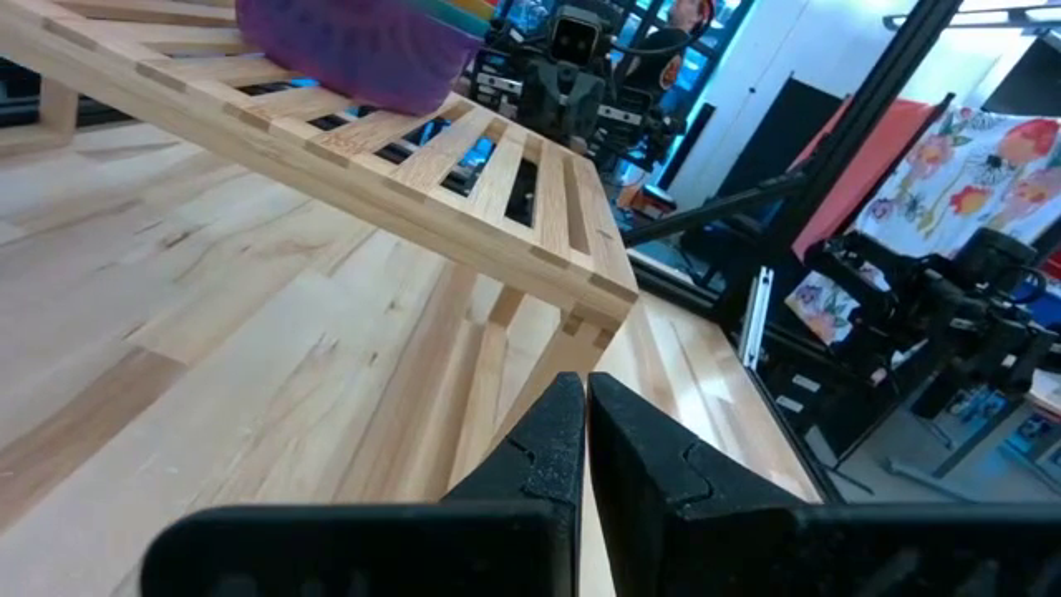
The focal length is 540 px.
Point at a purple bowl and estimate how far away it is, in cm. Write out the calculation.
Pixel: (358, 48)
Edges: (267, 58), (473, 58)
Apparent span = 473 - 267 = 206 px
Physical span: about 9.2 cm
Distance from the camera = focal length * physical span / apparent span = 540 * 9.2 / 206 = 24.1 cm
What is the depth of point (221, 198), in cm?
45.6
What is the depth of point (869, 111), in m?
0.686
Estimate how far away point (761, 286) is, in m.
0.780
